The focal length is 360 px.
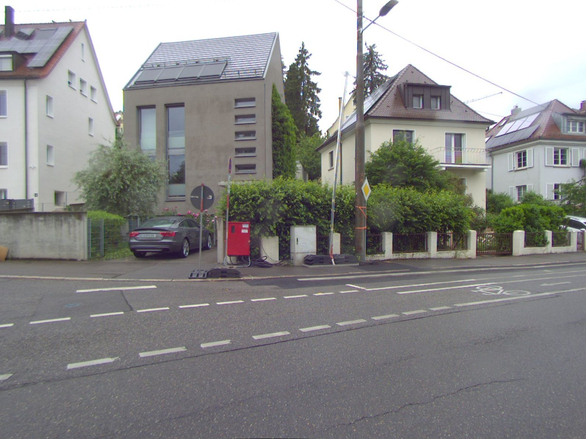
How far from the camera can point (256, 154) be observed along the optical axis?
18312 millimetres

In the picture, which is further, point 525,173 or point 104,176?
point 525,173

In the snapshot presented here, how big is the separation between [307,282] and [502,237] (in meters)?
14.1

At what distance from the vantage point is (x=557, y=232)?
19904mm

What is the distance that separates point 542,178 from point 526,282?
28.7 meters

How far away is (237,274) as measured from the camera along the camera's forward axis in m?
8.88

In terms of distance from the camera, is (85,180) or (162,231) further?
(85,180)

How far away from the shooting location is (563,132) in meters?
33.1

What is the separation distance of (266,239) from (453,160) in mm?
18012

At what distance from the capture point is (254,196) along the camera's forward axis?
11449 millimetres

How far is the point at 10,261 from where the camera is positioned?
1005 cm

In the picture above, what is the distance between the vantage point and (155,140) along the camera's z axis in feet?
61.8

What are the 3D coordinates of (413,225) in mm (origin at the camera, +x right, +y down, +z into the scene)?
(4882, 253, 15009)

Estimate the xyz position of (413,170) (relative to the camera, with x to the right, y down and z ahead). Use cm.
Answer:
(626, -248, 1926)

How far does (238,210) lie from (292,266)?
2.39m

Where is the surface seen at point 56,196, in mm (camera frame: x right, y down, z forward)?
(-15942, -1507, 23514)

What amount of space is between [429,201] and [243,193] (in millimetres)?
7720

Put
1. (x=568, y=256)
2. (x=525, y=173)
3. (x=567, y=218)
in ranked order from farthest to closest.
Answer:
(x=525, y=173) → (x=567, y=218) → (x=568, y=256)

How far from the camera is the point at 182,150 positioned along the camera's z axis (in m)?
18.9

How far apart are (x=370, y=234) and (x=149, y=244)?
26.1ft

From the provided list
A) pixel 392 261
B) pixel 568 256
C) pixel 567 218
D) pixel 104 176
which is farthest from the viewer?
pixel 567 218

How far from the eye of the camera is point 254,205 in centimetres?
1137

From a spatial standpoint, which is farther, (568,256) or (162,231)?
(568,256)
